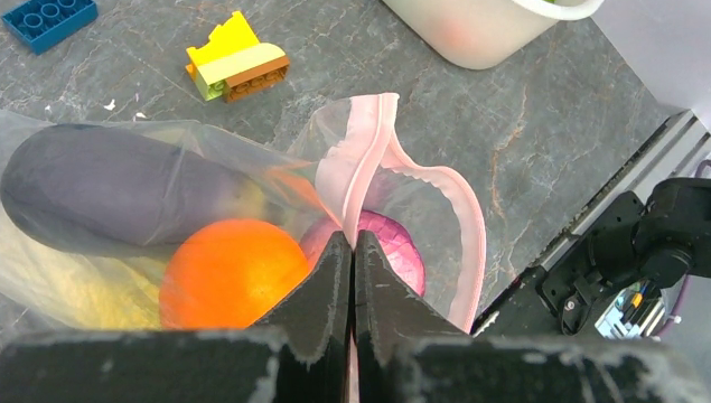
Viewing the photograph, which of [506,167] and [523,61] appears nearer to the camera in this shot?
[506,167]

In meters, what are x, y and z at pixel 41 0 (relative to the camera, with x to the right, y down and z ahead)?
(-0.262, -0.168, 0.396)

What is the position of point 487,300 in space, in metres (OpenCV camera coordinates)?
(0.131, 0.098, 0.481)

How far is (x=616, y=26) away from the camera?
26.61 inches

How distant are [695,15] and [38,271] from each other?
0.774 m

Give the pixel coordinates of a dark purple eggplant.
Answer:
[102, 191]

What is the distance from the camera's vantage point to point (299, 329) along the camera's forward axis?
0.261 feet

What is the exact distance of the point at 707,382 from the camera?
0.545 m

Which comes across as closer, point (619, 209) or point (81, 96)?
point (81, 96)

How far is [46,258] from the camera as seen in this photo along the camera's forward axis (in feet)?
1.120

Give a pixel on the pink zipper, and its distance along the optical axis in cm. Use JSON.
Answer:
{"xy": [372, 151], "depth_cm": 15.3}

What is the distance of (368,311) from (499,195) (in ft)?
1.516

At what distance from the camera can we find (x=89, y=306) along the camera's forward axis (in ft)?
1.071

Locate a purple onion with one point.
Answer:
(395, 250)

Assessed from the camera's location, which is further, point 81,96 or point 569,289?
point 569,289

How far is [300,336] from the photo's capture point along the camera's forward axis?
7.6cm

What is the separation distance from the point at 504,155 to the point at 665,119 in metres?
0.299

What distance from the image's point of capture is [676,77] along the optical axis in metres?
0.668

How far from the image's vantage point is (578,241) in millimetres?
532

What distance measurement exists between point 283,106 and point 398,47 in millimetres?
157
